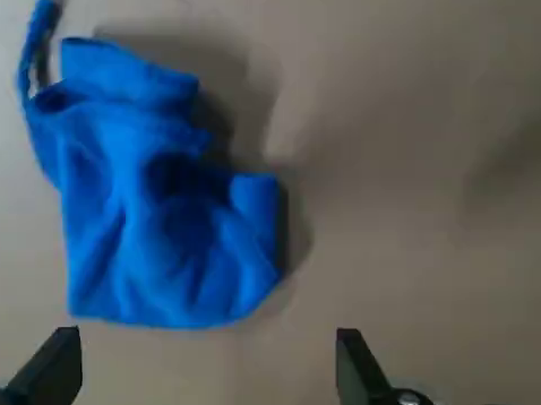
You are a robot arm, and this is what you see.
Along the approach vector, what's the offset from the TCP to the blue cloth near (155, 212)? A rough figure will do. Approximately 1 inch.
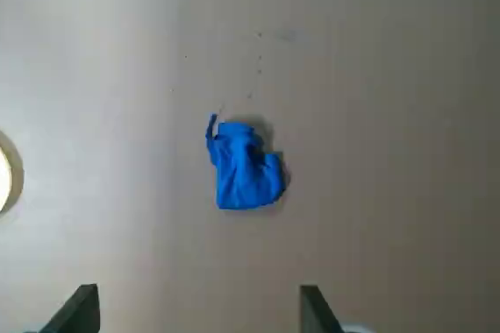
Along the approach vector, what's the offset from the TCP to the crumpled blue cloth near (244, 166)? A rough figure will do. Approximately 15 inches.
